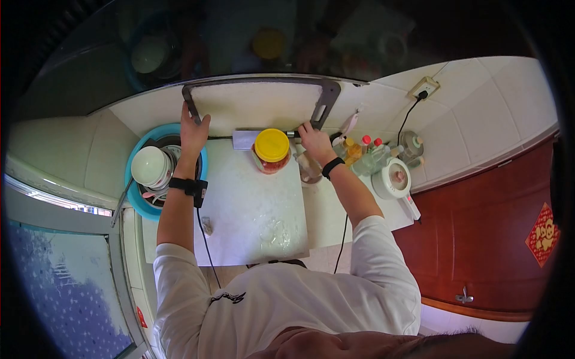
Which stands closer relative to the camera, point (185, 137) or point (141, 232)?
point (185, 137)

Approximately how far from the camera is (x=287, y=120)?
0.56 metres

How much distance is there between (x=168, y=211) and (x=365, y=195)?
438 millimetres

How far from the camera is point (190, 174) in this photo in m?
0.36

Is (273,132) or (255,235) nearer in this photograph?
(273,132)

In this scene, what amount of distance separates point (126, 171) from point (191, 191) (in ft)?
1.12

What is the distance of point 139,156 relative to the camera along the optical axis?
0.41 metres

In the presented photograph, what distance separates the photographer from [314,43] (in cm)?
44.7

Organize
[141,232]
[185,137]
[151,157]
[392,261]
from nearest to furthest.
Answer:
[392,261] → [185,137] → [151,157] → [141,232]

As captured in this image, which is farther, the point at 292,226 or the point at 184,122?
the point at 292,226

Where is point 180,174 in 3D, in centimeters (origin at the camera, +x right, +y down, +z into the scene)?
(-21.8, -1.8, 34.3)

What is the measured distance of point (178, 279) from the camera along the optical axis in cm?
23.3

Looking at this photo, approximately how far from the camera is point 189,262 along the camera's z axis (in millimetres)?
282

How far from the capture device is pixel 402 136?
70.4 centimetres

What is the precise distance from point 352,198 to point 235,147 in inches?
16.19

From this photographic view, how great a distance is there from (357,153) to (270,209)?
408 mm

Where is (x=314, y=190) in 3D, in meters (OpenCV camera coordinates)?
(0.116, 0.029, 0.711)

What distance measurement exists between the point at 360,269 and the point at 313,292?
0.346ft

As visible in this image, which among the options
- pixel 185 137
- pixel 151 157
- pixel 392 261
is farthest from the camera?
pixel 151 157

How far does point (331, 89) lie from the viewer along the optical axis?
43.4 centimetres

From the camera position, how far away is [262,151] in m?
0.48

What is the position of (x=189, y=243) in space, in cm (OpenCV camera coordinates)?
(-19.9, 12.8, 33.5)

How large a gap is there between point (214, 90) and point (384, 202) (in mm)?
828
